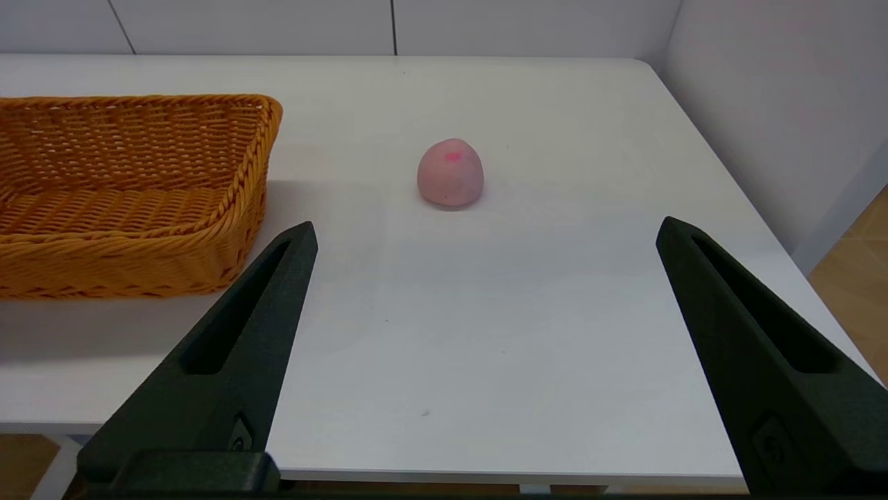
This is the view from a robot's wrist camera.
Were the basket @ [131, 201] exchanged with an item placed at the very middle of the picture, in which direction, left or right, would the item be carried?
Left.

Suppose the picture is rotated 270 degrees clockwise. Is the basket @ [131, 201] then in the bottom or top half?
Bottom.

